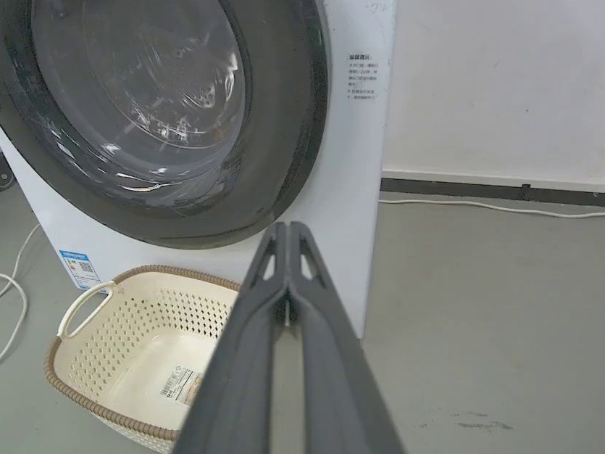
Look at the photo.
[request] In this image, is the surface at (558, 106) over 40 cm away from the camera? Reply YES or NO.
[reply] YES.
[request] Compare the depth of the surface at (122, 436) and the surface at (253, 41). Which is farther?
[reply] The surface at (122, 436).
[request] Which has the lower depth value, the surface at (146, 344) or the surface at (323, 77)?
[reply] The surface at (323, 77).
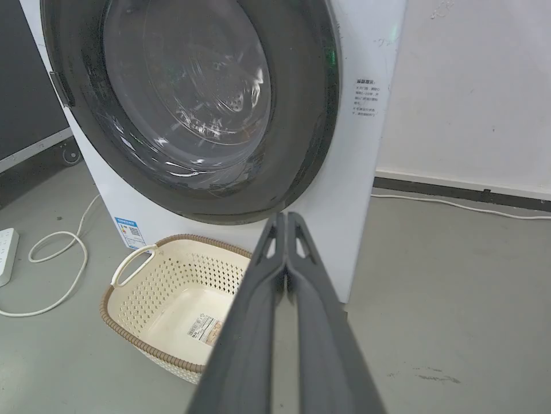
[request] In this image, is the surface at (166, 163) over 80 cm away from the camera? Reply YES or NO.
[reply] NO.
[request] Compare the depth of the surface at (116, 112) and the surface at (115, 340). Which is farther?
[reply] The surface at (115, 340).
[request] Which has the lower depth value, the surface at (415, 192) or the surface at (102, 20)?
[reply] The surface at (102, 20).
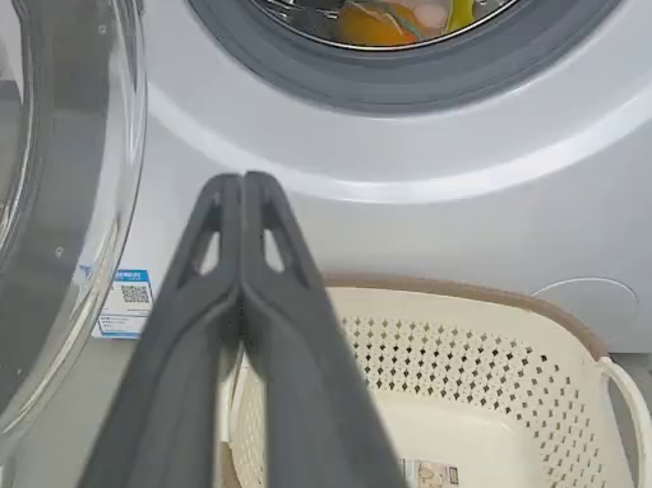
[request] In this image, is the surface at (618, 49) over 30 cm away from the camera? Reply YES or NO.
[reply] YES.
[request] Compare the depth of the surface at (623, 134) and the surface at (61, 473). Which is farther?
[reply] The surface at (61, 473).
